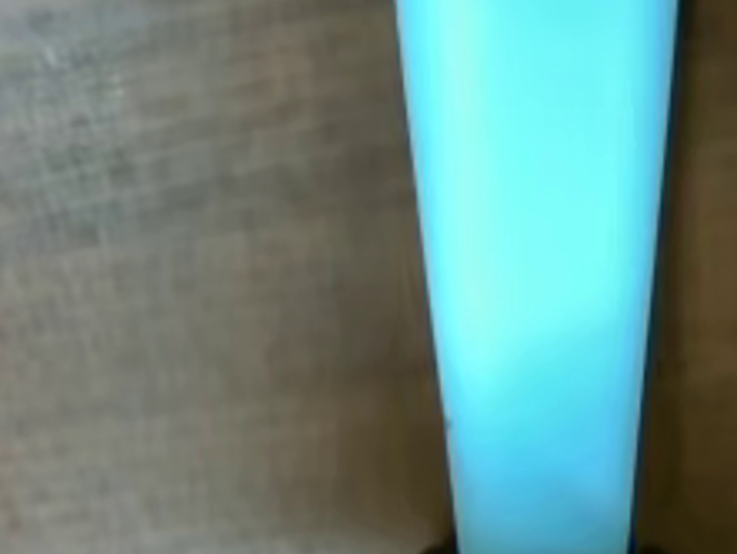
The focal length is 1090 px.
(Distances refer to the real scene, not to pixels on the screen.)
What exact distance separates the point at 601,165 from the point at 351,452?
37 millimetres

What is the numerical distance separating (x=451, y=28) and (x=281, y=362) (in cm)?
3.5

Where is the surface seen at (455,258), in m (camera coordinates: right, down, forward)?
(0.007, -0.001, 0.081)

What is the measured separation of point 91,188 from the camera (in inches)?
3.67

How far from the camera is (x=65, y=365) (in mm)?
99

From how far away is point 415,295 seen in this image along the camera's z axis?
0.093 meters

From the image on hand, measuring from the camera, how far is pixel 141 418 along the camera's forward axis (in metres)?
0.099

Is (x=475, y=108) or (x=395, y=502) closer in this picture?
(x=475, y=108)

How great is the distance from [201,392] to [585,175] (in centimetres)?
4.0

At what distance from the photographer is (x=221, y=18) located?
0.287 ft

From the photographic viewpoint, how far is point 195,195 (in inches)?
3.63

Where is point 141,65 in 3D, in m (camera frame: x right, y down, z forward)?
(-0.018, -0.017, 0.089)

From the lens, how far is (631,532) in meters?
0.089

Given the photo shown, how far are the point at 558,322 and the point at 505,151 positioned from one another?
13 mm

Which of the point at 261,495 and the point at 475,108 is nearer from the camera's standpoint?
the point at 475,108

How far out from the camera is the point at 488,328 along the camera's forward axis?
0.266 feet

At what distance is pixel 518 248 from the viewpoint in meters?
0.079

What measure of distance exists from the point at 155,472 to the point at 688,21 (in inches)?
2.37

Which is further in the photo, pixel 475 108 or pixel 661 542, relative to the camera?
pixel 661 542

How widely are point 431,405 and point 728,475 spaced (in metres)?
0.027

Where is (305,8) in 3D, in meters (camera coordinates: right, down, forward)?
(-0.005, -0.021, 0.086)
